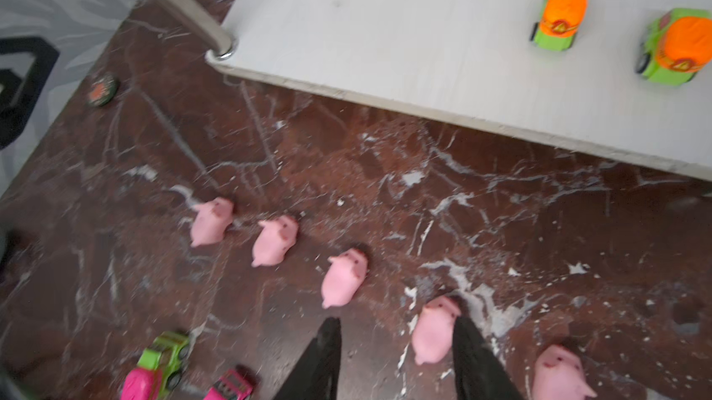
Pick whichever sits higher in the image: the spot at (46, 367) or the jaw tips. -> the jaw tips
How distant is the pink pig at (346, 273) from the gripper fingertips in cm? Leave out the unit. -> 15.8
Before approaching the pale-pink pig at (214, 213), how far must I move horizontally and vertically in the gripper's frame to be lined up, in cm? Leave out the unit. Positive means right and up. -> (-18.0, -8.4)
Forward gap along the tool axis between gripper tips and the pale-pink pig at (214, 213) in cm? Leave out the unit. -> 18.2
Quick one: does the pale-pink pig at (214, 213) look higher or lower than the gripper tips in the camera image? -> higher
